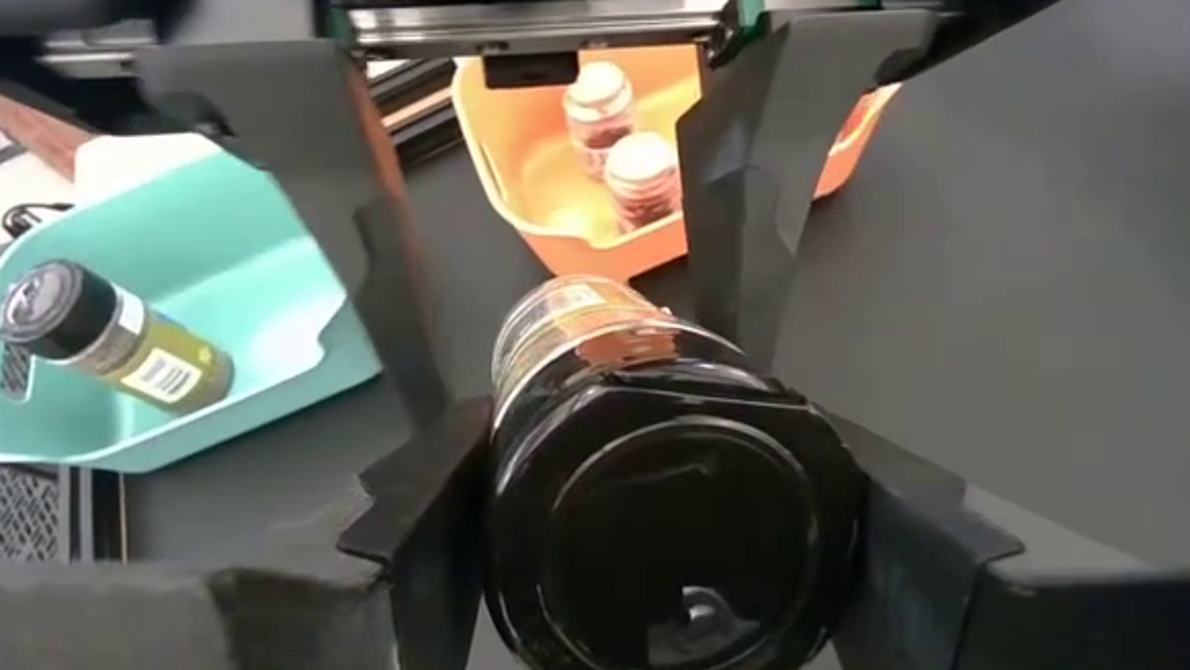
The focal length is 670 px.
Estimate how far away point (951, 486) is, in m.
0.07
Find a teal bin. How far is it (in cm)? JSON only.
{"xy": [195, 238], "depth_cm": 40.1}
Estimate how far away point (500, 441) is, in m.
0.08
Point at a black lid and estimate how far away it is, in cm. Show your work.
Position in the image: (58, 304)
Endpoints: (9, 287), (103, 333)
Size in the image = √((103 − 9)² + (333 − 287)²) = 105 px
Physical size ≈ 4.6 cm
Distance = focal length × physical size / size in the image = 670 × 4.6 / 105 = 29.4 cm
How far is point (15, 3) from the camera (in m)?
0.09
